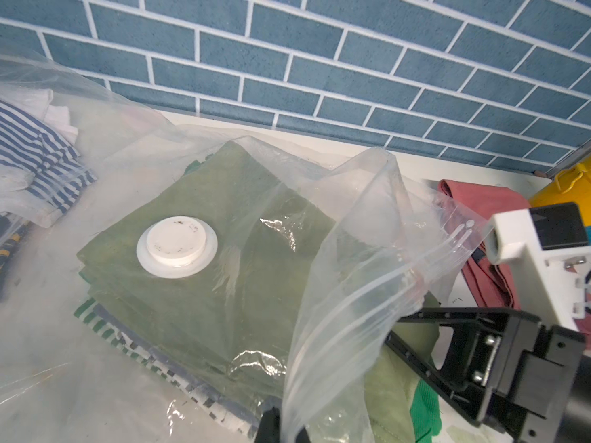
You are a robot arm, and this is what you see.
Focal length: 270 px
Input: What would you say the width of the white valve is?
Output: 6.5 cm
Input: Work out how far the white valve is from the camera's viewpoint.
Output: 21.9 cm
